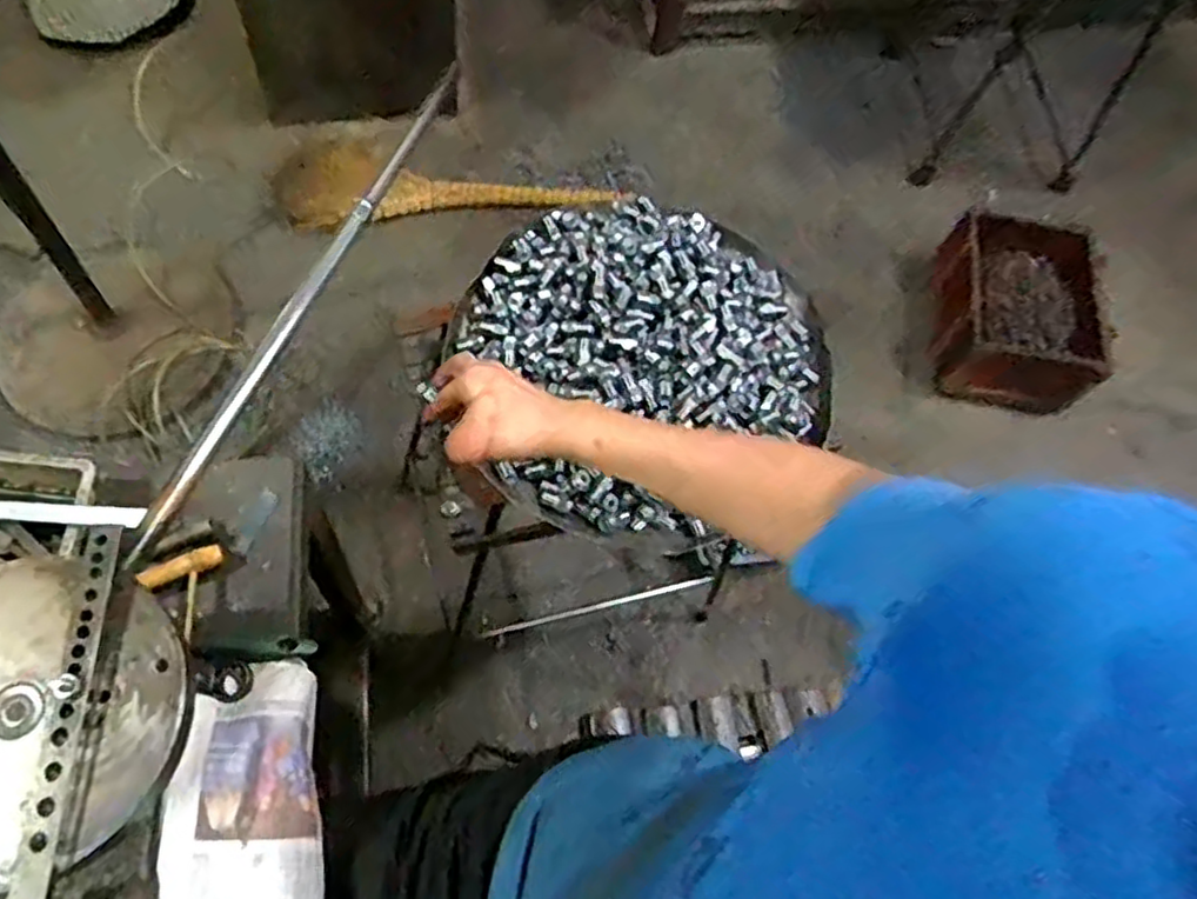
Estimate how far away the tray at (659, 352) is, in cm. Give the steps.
Endpoints: (442, 357), (829, 357)
Physical span: about 38.4 cm
Span in the image = 829 - 442 = 387 px
Focal length: about 800 px
Distance from the camera = focal length * physical span / span in the image = 800 * 38.4 / 387 = 79.4 cm
